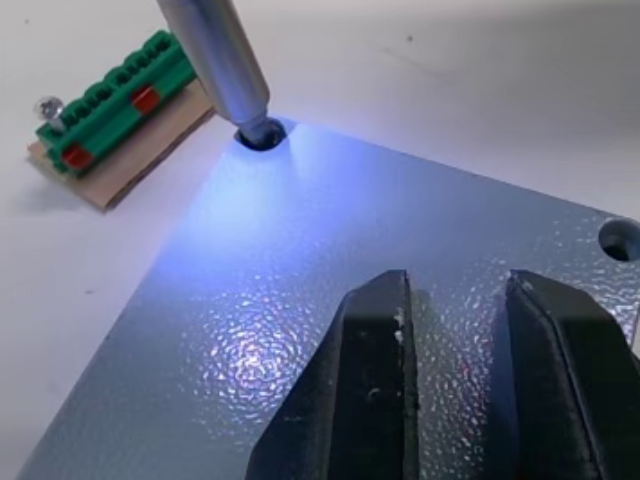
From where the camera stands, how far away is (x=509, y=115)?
0.188 metres

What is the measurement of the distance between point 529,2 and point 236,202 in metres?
0.131

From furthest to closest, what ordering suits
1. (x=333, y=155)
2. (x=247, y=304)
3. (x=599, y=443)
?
1. (x=333, y=155)
2. (x=247, y=304)
3. (x=599, y=443)

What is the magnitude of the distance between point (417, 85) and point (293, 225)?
92 millimetres

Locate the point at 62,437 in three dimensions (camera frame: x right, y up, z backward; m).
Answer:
(-0.037, -0.029, -0.106)

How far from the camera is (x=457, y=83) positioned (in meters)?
0.196

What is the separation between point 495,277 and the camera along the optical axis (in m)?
0.106

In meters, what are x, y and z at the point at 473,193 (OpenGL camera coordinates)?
(0.027, 0.008, -0.122)

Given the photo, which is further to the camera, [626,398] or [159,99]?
[159,99]

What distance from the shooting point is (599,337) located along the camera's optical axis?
73 millimetres

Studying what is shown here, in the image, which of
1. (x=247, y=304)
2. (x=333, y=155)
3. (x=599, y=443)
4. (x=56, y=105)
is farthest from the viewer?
(x=56, y=105)

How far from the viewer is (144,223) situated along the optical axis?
177 millimetres

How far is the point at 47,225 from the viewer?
0.181 metres

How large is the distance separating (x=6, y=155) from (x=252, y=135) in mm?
88

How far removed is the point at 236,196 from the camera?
0.441 feet

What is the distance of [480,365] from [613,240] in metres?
0.044

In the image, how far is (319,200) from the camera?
4.89 inches

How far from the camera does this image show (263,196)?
5.14 inches

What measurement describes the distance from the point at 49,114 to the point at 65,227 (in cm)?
2.7

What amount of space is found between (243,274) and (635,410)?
2.59 inches

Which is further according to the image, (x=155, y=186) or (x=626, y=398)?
(x=155, y=186)

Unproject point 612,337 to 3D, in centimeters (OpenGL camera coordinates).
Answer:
(3.1, -1.0, -7.3)

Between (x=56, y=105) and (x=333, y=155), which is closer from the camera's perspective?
(x=333, y=155)
